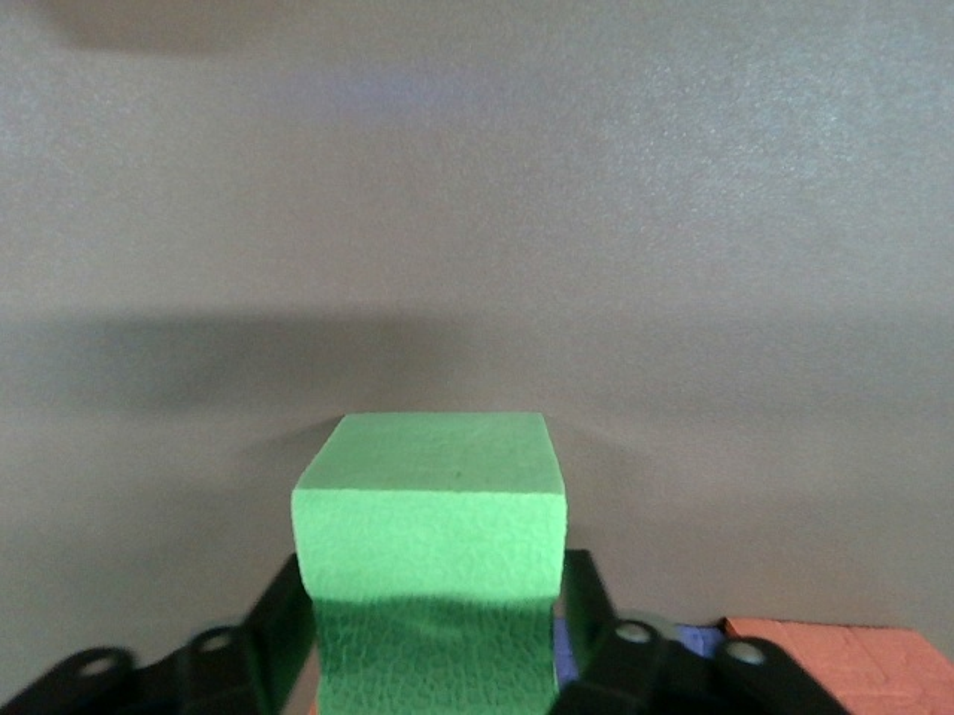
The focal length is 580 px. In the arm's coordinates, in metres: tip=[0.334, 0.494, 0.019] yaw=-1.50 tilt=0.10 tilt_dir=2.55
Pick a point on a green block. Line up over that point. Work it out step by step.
Green block: at (433, 508)
Going straight down, the gripper lands at: (442, 569)
Offset right in the picture ≈ 0.003 m
Offset up in the picture ≈ 0.036 m
Picture right, in the arm's axes = (cos(yaw), sin(yaw)) = (cos(-1.50), sin(-1.50)) = (0.071, -0.997)
Picture up, in the arm's axes = (-sin(yaw), cos(yaw)) = (0.997, 0.071)
Move = offset right × picture right + offset up × picture up = 0.003 × (0.071, -0.997) + 0.036 × (0.997, 0.071) = (0.036, 0.000) m
Goal = tip + move = (0.334, 0.494) + (0.036, 0.000) = (0.370, 0.494) m
Length of the move = √(0.036² + 0.000²) = 0.036 m
Already lined up (within 0.02 m)? 0.036 ≥ 0.02, so no
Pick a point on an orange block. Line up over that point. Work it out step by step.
Orange block: at (835, 663)
Going straight down, the gripper lands at: (442, 569)
Offset right in the picture ≈ 0.117 m
Offset up in the picture ≈ -0.033 m
Picture right, in the arm's axes = (cos(yaw), sin(yaw)) = (cos(-1.50), sin(-1.50)) = (0.071, -0.997)
Picture up, in the arm's axes = (-sin(yaw), cos(yaw)) = (0.997, 0.071)
Move = offset right × picture right + offset up × picture up = 0.117 × (0.071, -0.997) + (-0.033) × (0.997, 0.071) = (-0.025, -0.119) m
Goal = tip + move = (0.334, 0.494) + (-0.025, -0.119) = (0.309, 0.375) m
Length of the move = √((-0.025)² + (-0.119)²) = 0.122 m
Already lined up (within 0.02 m)? 0.122 ≥ 0.02, so no
